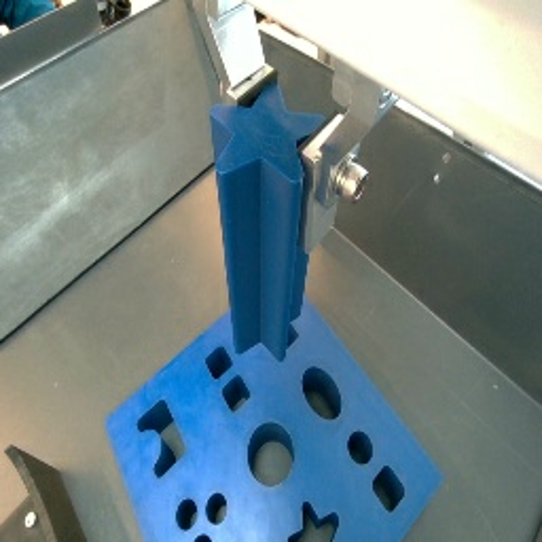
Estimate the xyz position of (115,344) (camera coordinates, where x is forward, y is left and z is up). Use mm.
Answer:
(422, 192, -71)

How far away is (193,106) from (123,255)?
21.5cm

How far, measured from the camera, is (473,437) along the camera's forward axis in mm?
346

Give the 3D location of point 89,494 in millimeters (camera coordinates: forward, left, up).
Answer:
(343, 184, -176)

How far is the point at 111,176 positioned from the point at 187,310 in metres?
0.198

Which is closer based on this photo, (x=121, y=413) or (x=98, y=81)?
(x=121, y=413)

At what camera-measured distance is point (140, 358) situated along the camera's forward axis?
0.411 m

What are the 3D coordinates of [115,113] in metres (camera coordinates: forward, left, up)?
(0.483, 0.220, 0.174)

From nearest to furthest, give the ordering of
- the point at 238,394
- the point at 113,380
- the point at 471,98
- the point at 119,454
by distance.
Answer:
1. the point at 471,98
2. the point at 119,454
3. the point at 238,394
4. the point at 113,380

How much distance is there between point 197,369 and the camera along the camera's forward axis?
0.346 m

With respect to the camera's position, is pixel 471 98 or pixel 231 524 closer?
pixel 471 98

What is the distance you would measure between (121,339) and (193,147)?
0.263m

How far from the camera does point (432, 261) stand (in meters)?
0.387

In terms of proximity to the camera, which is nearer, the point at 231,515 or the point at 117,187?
the point at 231,515

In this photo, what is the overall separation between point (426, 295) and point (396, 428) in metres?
0.157

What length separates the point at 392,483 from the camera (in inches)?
11.76

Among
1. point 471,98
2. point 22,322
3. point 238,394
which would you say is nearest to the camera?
point 471,98

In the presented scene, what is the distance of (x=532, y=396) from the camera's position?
0.359m

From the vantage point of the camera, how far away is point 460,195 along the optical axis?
1.090 feet

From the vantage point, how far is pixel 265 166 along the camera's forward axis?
0.109 m

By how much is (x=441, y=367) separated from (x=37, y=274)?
1.724ft

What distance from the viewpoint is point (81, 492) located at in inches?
13.59

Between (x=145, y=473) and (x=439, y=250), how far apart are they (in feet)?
1.164
